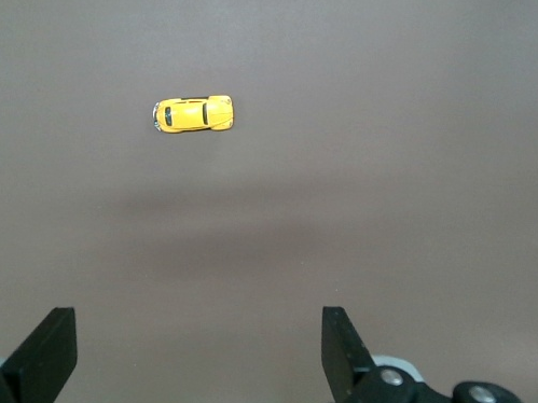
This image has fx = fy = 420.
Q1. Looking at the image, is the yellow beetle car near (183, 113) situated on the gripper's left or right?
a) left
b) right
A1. a) left

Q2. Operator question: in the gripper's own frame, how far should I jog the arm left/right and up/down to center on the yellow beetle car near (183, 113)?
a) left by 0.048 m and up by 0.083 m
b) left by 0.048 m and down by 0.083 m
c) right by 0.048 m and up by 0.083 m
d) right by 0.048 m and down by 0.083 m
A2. a) left by 0.048 m and up by 0.083 m

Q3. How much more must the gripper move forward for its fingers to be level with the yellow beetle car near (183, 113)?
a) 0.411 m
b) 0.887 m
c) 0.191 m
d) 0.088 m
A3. a) 0.411 m

